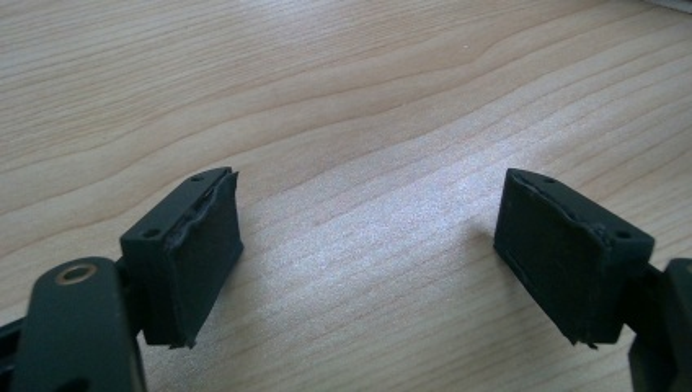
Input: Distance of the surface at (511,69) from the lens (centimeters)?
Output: Approximately 13.4cm.
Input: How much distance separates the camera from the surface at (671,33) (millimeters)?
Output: Roughly 143mm from the viewpoint.
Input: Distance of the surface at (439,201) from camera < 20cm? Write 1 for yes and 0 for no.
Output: 1
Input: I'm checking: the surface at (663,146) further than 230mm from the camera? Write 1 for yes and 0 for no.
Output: 0
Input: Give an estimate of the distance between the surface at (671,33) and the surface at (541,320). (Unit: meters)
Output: Around 0.136m, point to point.
